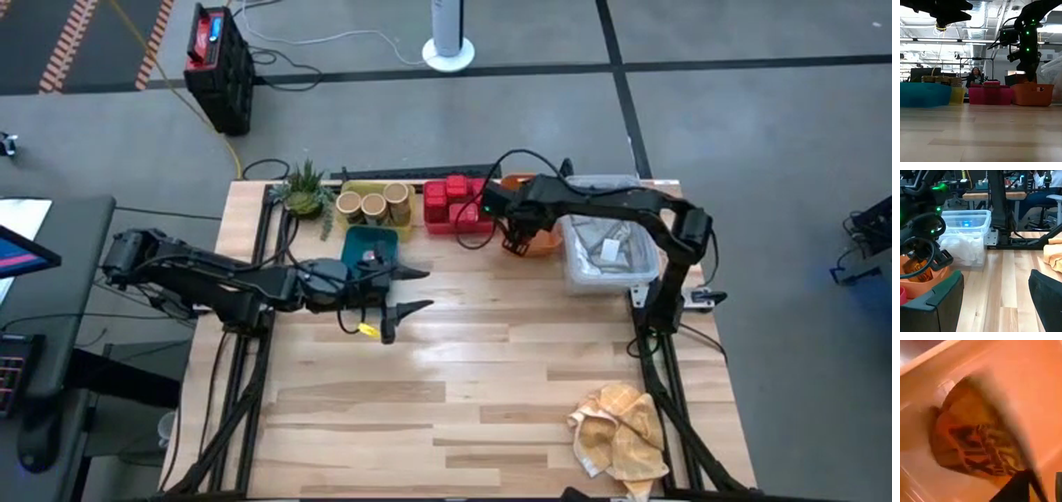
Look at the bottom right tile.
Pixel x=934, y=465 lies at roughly 0.175 metres from the camera.
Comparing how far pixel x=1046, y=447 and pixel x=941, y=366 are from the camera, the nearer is pixel x=941, y=366.
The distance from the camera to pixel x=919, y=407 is 0.168 metres.
